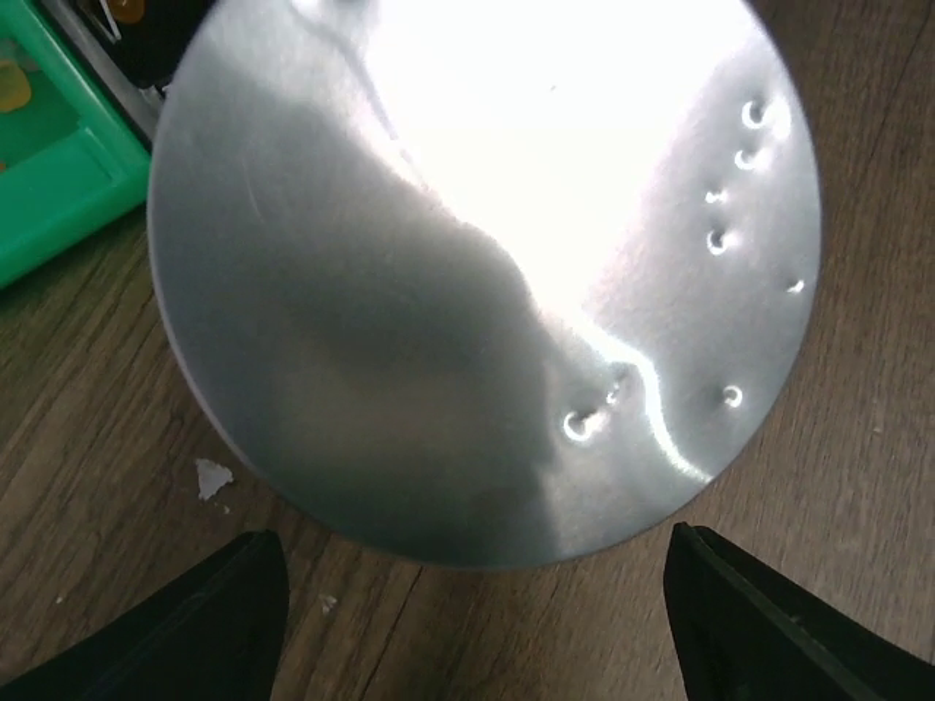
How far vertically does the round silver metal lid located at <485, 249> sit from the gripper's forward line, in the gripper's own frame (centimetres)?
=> Up by 5.4 cm
